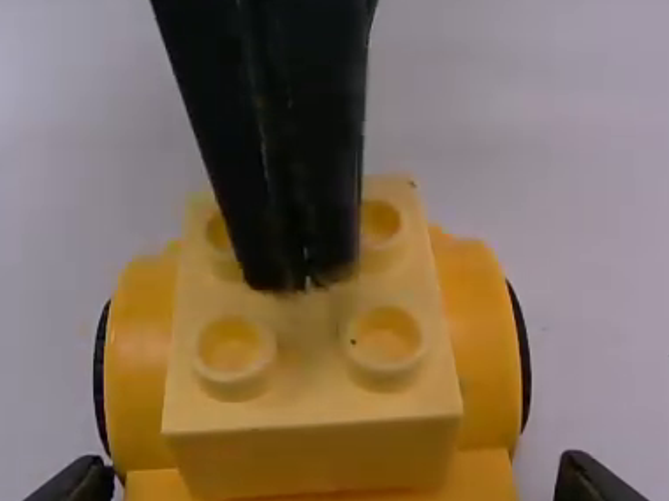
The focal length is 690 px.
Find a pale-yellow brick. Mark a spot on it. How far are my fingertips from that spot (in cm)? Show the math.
Where the fingertips would meet: at (336, 494), depth ≈ 9.5 cm
Pale-yellow brick: at (321, 459), depth ≈ 7.8 cm
Forward = object depth − fingertip depth = 7.8 − 9.5 = -1.7 cm
Right of the fingertips ≈ -0.2 cm
Down from the fingertips ≈ -1.0 cm
Straight-line distance = √(forward² + right² + down²) = √((-1.7)² + (-0.2)² + (-1.0)²) = 2.0 cm
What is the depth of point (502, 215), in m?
0.15
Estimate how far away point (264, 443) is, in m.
0.08
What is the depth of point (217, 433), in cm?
7.4
